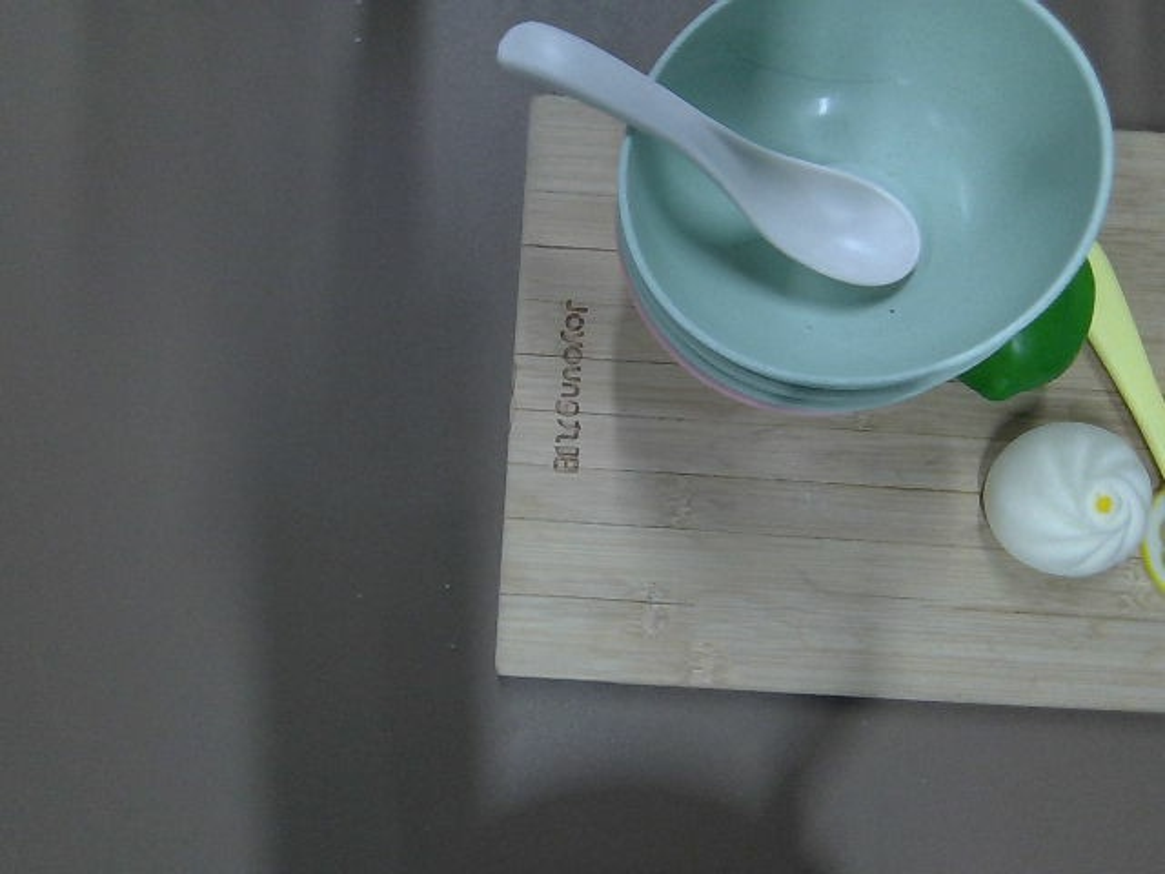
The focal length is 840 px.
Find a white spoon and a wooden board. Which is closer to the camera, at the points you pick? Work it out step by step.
White spoon: at (830, 219), depth ≈ 28.4 cm
Wooden board: at (725, 545), depth ≈ 34.8 cm
Depths: 28.4 < 34.8
Closer to the camera: white spoon
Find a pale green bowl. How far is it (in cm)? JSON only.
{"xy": [965, 104], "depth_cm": 27.1}
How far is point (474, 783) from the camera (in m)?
0.35
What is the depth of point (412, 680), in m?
0.36
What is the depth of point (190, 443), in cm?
36.0
